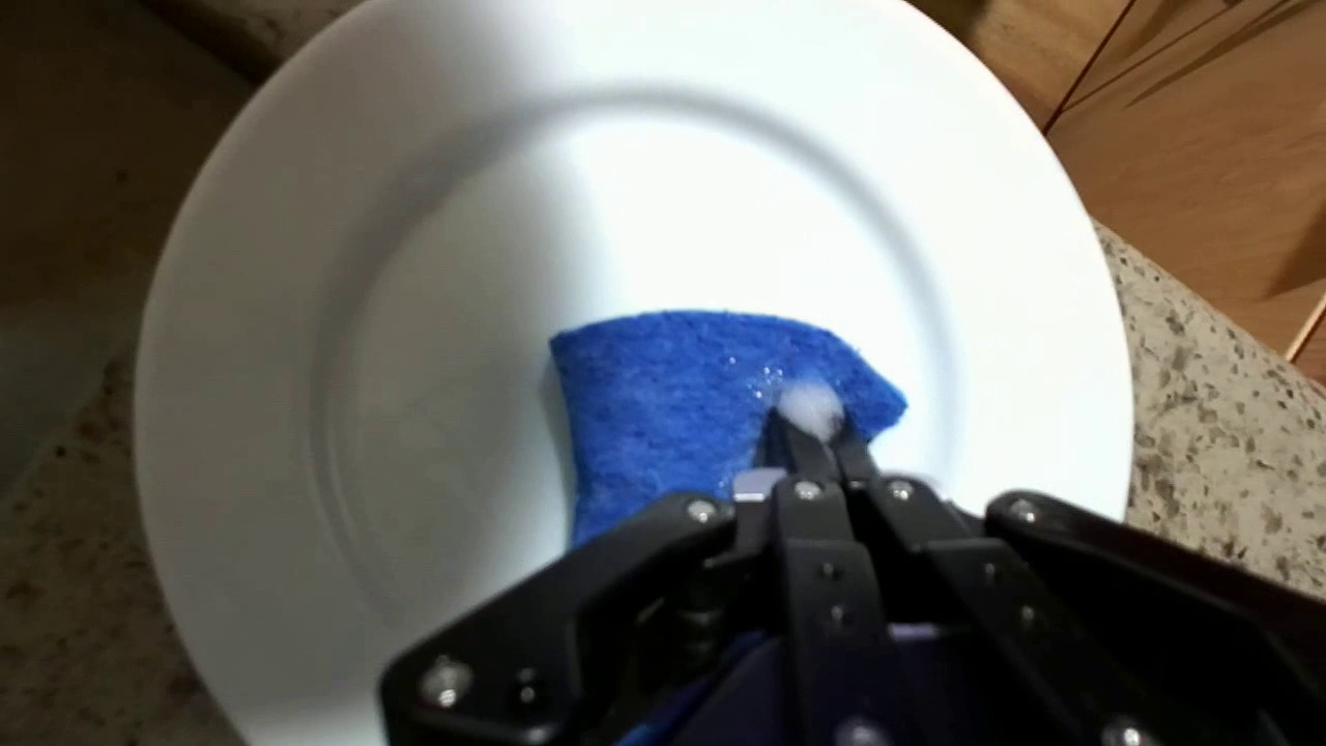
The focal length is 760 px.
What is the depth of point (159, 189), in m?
0.330
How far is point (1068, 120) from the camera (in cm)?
95.5
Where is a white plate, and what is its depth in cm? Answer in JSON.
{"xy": [260, 363], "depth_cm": 16.2}
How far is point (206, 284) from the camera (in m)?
0.164
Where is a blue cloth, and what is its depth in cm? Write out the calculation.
Position in the image: (654, 414)
Edges: (571, 439), (851, 346)
Size in pixels = sqrt((851 - 571)^2 + (439 - 346)^2) = 295 px
Physical size ≈ 6.7 cm
Depth = focal length * physical size / size in pixels = 760 * 6.7 / 295 = 17.3 cm
